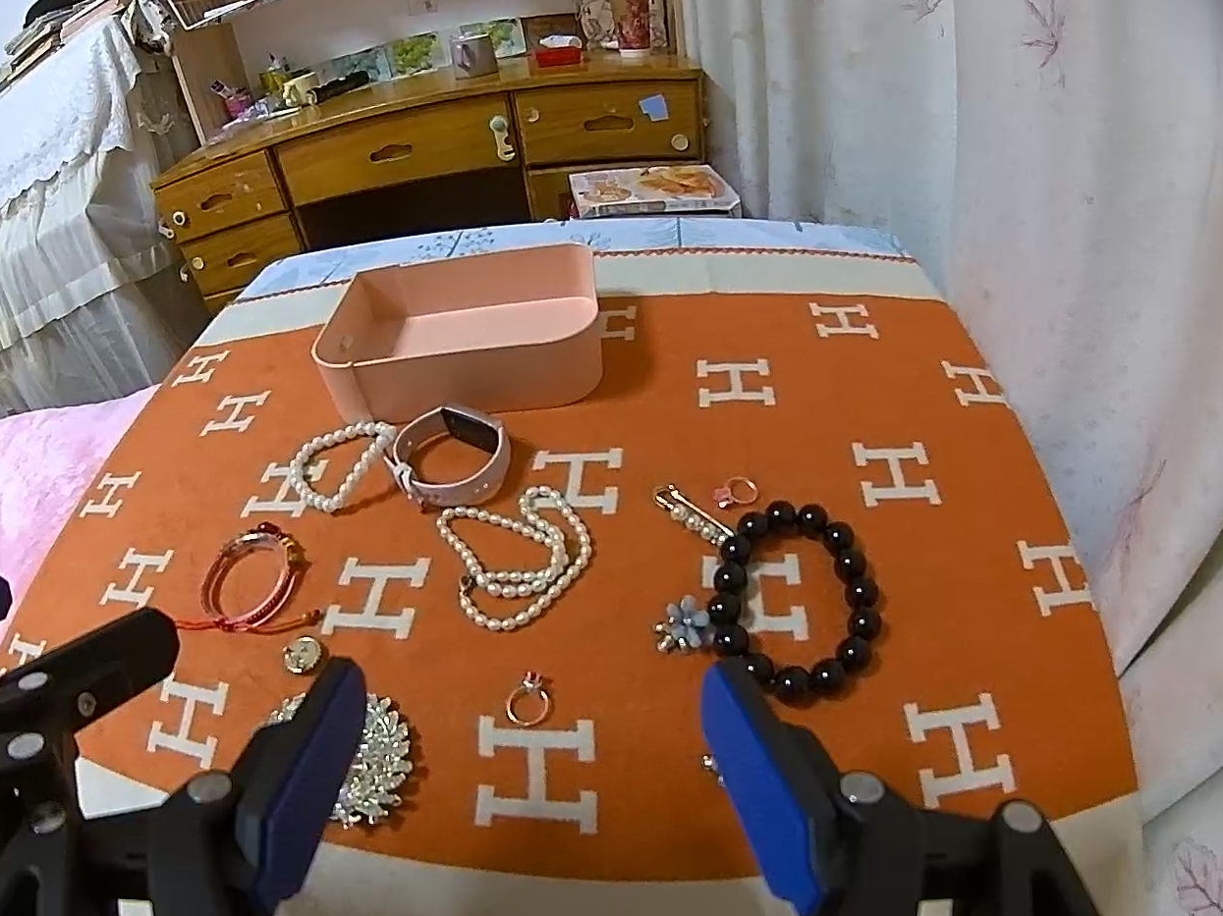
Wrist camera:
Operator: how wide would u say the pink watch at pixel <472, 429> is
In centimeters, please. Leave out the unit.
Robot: 6.2
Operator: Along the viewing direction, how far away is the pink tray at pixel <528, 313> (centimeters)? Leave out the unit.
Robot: 42.2
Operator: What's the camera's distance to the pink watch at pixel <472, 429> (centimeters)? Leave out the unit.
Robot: 32.5
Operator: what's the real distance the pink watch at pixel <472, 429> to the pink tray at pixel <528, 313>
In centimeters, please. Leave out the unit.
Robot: 14.2
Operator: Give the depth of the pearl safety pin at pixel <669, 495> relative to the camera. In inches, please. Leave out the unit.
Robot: 11.5
